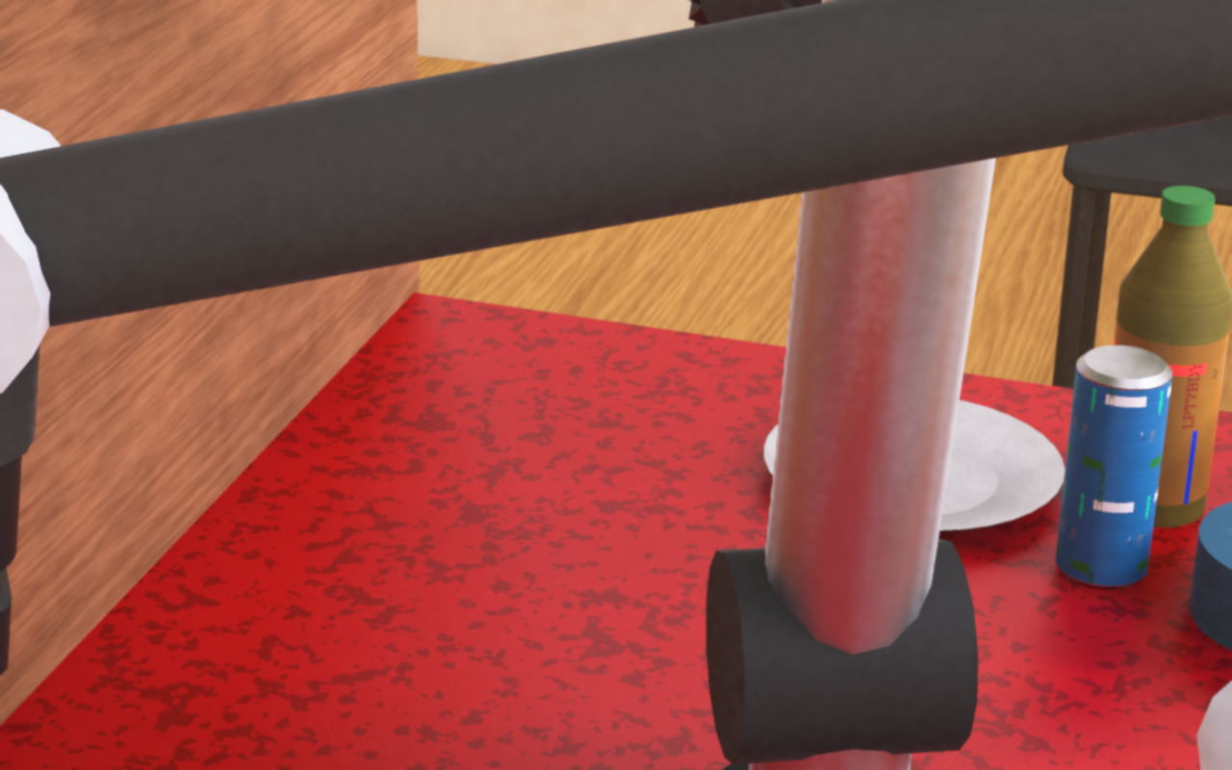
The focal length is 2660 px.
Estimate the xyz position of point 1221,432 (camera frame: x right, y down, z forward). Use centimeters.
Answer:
(39.1, 3.1, 171.5)

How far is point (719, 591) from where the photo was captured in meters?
1.216

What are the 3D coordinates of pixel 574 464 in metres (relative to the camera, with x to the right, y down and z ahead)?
(-0.026, 0.049, 1.653)

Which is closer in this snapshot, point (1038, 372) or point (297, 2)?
point (297, 2)

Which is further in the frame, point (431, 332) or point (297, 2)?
point (431, 332)

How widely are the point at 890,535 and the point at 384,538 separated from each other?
49.7 cm

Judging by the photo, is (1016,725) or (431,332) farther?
(431,332)

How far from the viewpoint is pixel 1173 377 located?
1.553 m

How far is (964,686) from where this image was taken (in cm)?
117.9

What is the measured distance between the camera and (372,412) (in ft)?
5.618

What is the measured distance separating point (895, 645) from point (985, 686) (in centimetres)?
27.1

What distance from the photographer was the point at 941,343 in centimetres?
108.3

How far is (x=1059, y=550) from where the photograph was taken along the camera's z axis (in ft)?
5.040

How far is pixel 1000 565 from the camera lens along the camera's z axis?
1550 mm

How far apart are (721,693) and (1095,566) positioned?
0.373 metres

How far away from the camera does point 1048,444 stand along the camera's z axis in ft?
5.442

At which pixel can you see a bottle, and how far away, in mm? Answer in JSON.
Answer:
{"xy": [1187, 337], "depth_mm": 1542}

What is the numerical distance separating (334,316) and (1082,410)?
51.8cm
